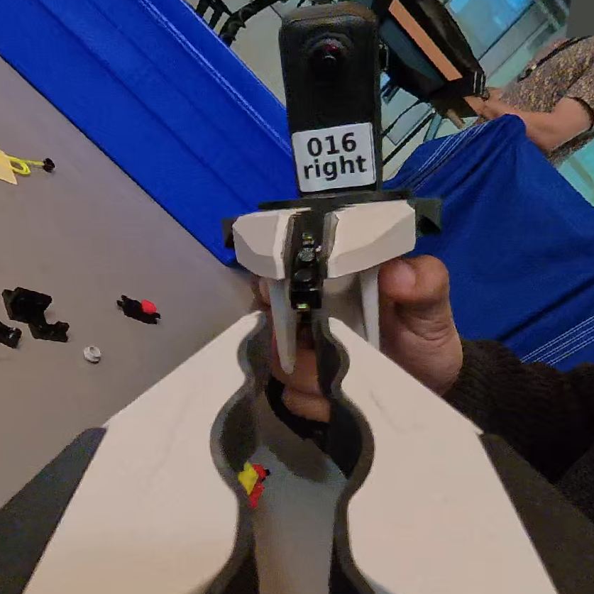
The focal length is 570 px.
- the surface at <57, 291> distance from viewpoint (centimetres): 29
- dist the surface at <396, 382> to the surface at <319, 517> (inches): 9
